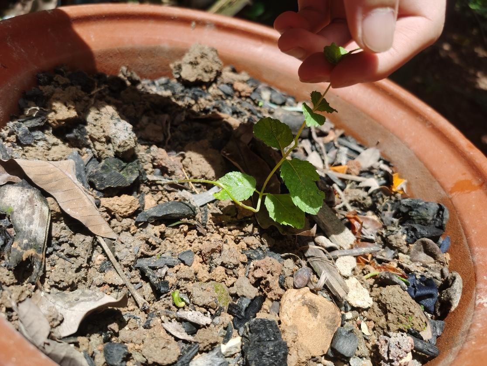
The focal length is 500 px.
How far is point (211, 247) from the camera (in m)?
0.250
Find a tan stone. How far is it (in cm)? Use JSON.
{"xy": [310, 319], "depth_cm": 23.7}
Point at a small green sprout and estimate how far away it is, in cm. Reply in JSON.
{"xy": [286, 165], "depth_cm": 25.0}
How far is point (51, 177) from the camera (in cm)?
24.0
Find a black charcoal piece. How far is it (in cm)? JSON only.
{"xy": [167, 211], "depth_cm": 25.5}
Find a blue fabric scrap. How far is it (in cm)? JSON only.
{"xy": [423, 291], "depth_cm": 25.4}
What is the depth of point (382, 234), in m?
0.283
